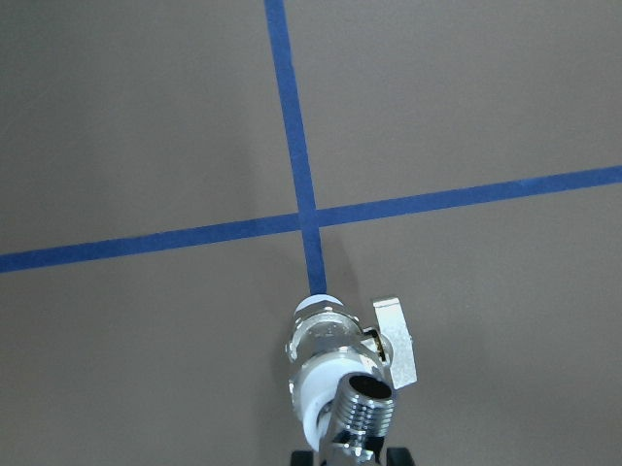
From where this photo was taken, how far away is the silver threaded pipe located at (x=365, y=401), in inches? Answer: 5.8 inches
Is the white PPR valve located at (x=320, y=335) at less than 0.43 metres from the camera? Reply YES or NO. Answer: YES
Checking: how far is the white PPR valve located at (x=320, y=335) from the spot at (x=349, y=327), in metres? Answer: 0.020 metres
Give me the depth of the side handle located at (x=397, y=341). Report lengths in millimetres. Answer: 240 millimetres
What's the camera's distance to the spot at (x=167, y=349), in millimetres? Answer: 263 millimetres
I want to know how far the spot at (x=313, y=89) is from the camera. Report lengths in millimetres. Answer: 245 millimetres
